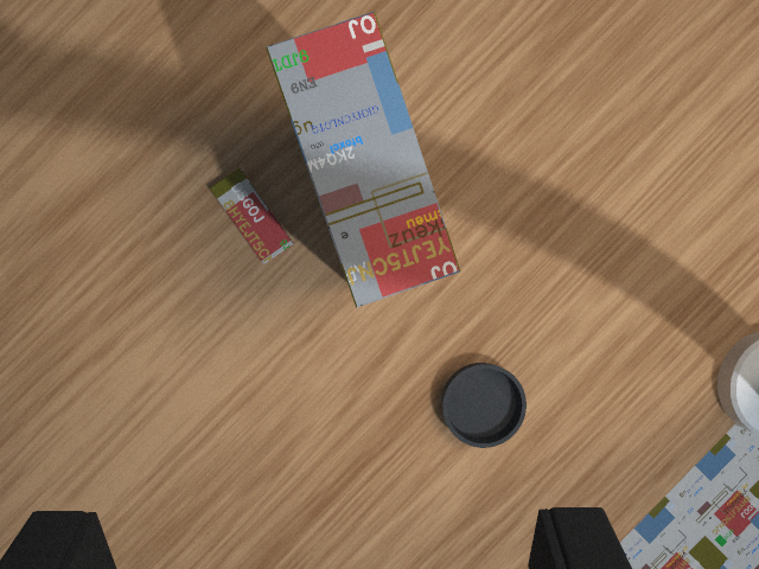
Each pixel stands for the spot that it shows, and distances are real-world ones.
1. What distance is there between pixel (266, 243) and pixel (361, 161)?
about 20.2 centimeters
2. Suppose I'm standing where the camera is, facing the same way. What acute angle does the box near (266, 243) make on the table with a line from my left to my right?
about 55 deg
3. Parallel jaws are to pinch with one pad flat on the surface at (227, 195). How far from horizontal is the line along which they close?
about 90 deg
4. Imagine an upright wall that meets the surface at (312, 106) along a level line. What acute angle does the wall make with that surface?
about 90 deg
